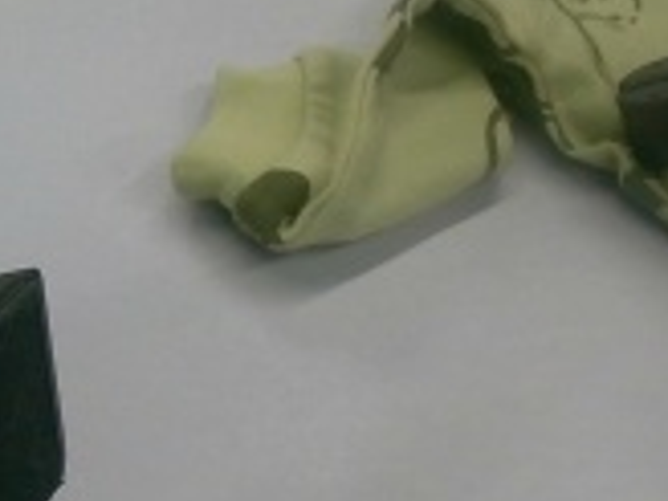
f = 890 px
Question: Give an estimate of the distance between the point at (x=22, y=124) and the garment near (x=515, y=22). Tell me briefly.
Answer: Estimated: 134 mm.

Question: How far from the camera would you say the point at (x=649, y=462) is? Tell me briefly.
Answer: About 192 mm.

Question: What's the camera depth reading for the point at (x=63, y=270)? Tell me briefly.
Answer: Somewhere near 197 mm.

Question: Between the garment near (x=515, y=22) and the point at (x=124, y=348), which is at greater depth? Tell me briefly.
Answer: The farther one is the garment near (x=515, y=22).

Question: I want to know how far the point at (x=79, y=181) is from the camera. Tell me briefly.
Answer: Looks like 217 mm.

